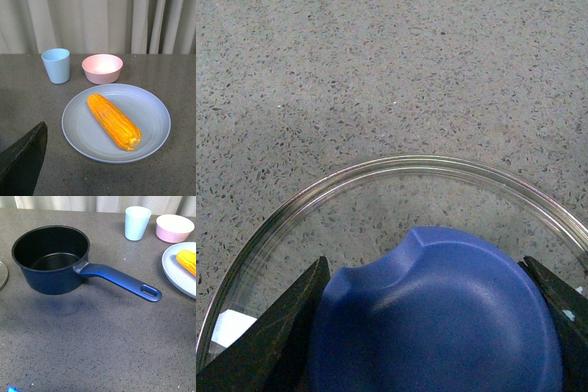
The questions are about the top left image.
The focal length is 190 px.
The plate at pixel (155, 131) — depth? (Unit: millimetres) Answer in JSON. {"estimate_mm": 395}
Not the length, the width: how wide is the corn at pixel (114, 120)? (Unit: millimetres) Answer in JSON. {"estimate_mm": 50}
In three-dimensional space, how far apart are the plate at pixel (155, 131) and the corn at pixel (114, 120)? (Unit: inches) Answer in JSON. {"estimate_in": 3.7}
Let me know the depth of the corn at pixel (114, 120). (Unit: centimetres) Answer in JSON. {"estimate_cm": 36.5}
